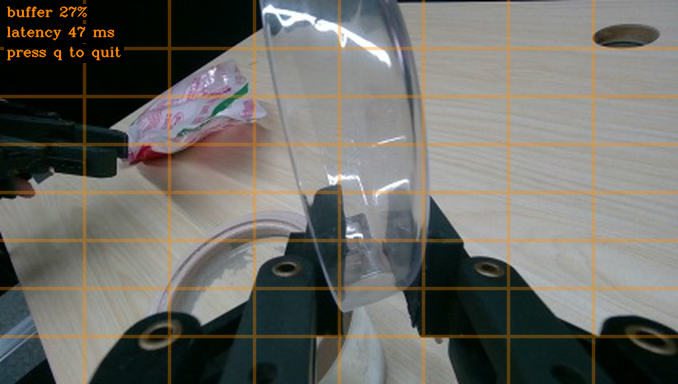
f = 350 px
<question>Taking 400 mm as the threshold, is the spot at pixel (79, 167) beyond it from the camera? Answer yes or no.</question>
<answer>no</answer>
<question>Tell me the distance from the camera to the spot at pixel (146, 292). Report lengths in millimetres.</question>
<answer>268</answer>
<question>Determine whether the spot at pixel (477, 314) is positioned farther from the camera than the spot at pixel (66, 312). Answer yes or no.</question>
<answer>no</answer>
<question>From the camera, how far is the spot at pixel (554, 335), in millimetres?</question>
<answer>53</answer>
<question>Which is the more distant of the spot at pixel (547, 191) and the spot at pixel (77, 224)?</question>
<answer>spot at pixel (77, 224)</answer>
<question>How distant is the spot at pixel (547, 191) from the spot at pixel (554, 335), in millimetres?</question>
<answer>211</answer>
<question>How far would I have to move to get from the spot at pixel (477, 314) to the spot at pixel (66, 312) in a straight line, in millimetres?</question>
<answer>334</answer>
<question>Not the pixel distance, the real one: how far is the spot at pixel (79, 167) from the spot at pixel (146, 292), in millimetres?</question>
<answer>110</answer>
